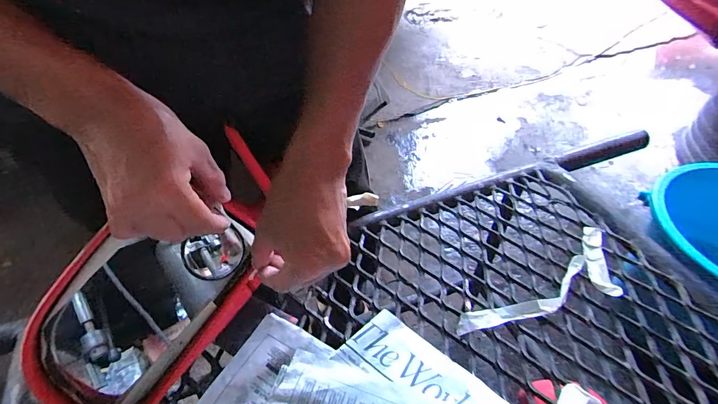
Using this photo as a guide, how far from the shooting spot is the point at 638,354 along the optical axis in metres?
0.355

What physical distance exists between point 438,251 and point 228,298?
0.239 metres

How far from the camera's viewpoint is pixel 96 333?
540 millimetres

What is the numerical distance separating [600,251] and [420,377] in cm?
25.5

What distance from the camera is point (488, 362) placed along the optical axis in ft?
1.163

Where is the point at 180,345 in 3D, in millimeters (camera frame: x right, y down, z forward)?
(-154, 124, 325)

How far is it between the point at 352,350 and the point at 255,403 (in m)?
0.094

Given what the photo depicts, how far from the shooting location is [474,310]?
0.391 m

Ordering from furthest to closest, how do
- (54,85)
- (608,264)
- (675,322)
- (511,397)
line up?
(608,264) > (675,322) > (511,397) > (54,85)

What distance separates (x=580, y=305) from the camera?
387 mm

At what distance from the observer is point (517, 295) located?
0.398 m

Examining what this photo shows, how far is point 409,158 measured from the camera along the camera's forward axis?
4.588 feet

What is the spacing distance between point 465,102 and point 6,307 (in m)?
1.738

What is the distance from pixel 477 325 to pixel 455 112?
1407 millimetres

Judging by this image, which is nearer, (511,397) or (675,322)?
(511,397)

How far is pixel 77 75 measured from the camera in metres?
0.229

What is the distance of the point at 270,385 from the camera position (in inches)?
13.16

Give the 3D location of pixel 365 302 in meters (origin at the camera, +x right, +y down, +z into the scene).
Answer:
(0.007, 0.106, 0.398)

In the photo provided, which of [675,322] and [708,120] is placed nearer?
[675,322]

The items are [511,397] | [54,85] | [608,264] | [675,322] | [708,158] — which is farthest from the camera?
[708,158]

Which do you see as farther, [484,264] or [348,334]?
[484,264]

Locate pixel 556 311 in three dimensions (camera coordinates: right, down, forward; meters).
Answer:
(0.201, 0.112, 0.383)

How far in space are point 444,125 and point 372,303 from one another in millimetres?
1288
